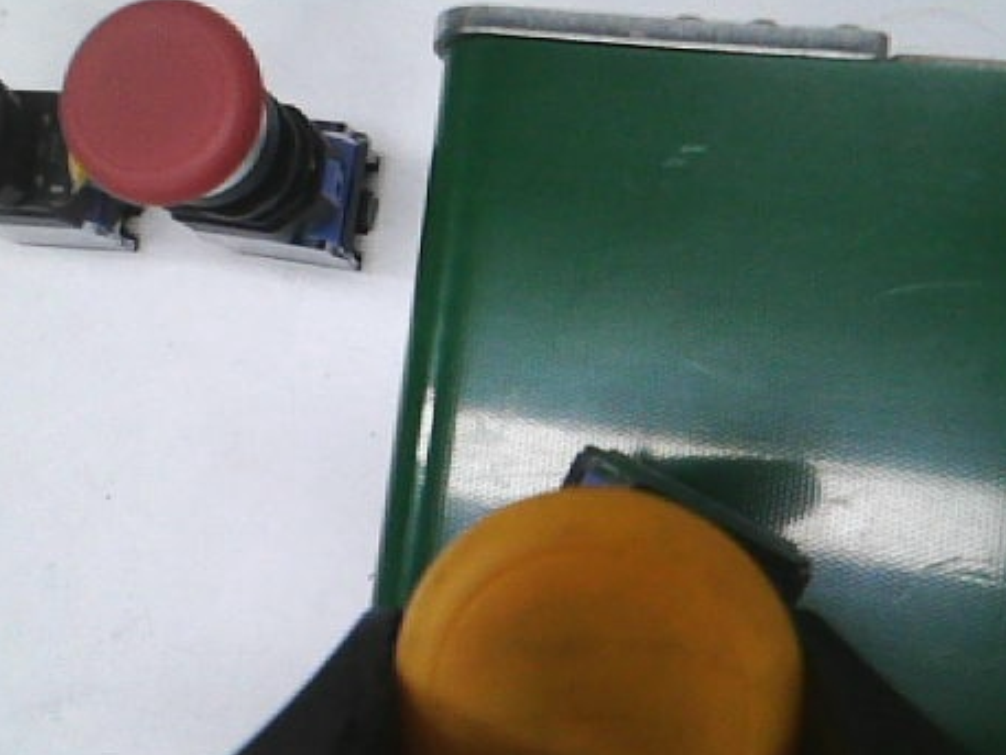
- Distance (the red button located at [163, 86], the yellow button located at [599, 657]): 14.8 cm.
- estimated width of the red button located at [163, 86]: 3.7 cm.
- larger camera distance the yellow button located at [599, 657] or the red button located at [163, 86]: The red button.
